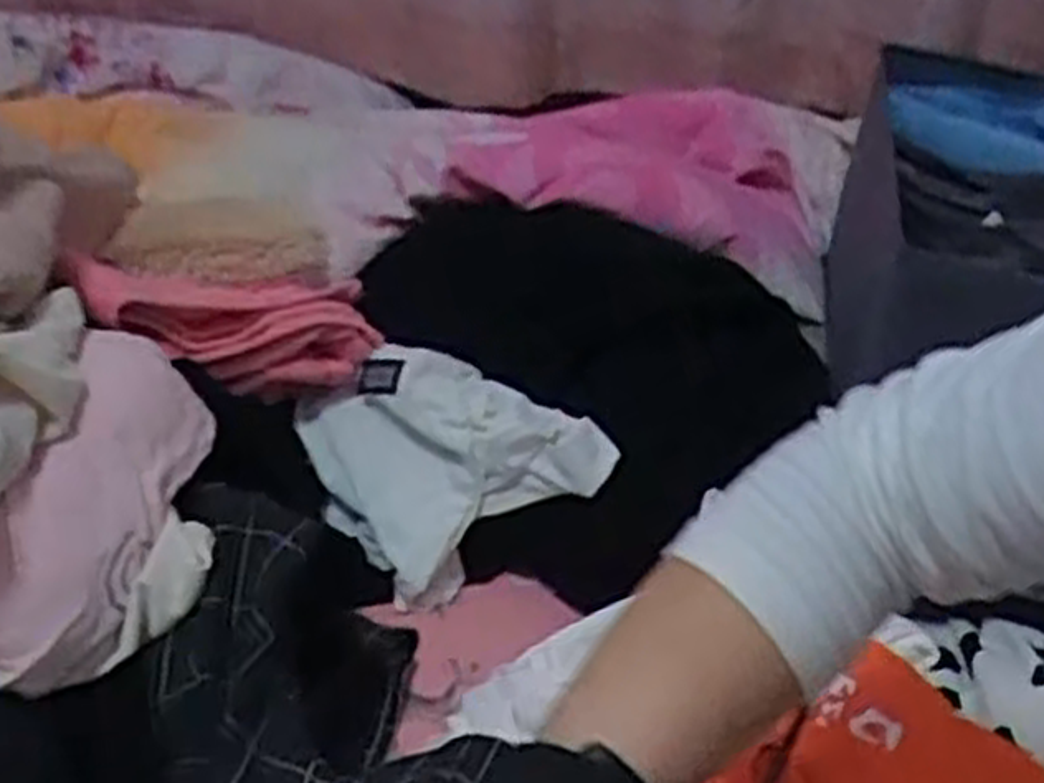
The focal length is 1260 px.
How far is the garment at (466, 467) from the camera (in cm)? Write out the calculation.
Opposite edges: (393, 598), (611, 439)
Real span ≈ 17.5 cm
Apparent span = √((611 − 393)² + (598 − 439)²) = 270 px
Depth = focal length × real span ÷ apparent span = 1260 × 17.5 ÷ 270 = 81.7 cm
